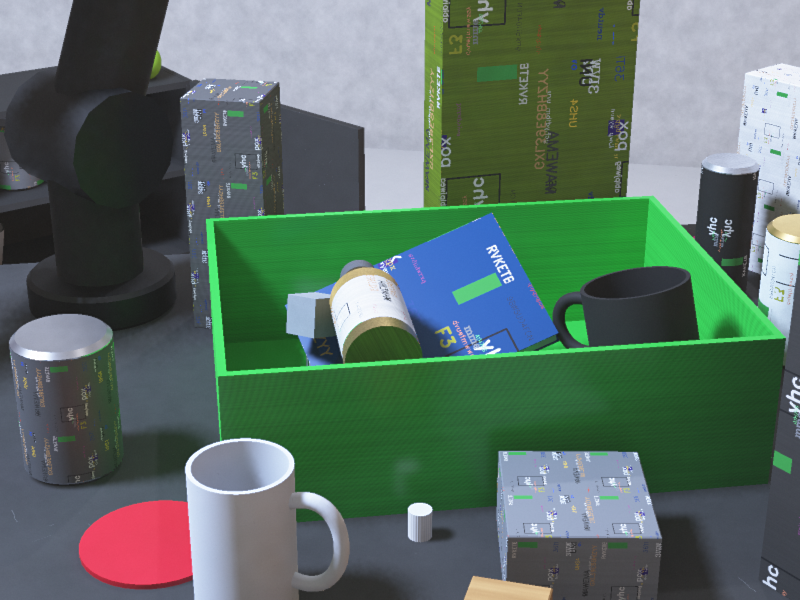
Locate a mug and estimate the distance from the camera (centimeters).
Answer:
(253, 524), 85.0 centimeters

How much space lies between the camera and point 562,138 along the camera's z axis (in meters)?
1.354

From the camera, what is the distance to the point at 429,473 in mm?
999

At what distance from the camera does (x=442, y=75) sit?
1.293 m

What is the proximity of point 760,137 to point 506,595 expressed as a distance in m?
0.685

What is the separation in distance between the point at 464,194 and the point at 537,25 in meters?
0.172

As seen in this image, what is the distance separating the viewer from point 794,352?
86.2 cm

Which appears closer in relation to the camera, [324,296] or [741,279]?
[324,296]

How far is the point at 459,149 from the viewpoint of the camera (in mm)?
1328

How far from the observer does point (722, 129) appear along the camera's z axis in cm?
441.5

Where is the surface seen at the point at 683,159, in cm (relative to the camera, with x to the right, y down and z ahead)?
(90.0, -44.6, 447.7)

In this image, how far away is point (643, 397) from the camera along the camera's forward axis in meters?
1.000

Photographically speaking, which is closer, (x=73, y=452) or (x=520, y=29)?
(x=73, y=452)

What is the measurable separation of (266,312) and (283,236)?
0.241 feet

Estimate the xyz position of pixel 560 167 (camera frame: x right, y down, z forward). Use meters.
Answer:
(0.155, -0.128, 1.365)

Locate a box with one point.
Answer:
(578, 524)

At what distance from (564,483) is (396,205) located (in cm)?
324.3

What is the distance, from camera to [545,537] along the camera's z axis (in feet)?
2.901

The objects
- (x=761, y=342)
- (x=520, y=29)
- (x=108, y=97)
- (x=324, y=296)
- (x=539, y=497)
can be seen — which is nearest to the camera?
(x=539, y=497)
